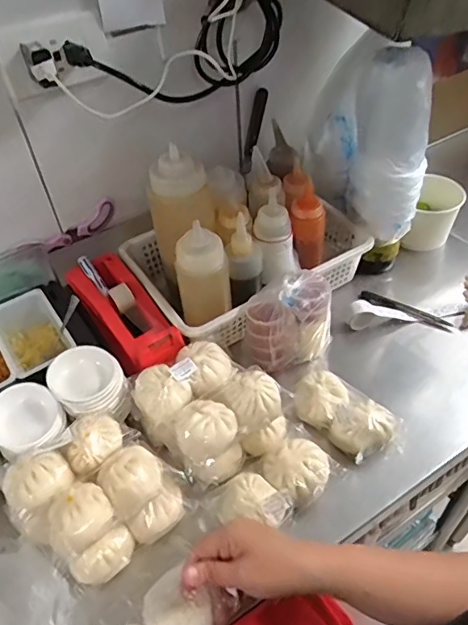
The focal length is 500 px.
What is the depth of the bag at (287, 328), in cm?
62.4
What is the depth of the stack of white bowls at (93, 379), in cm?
56.8
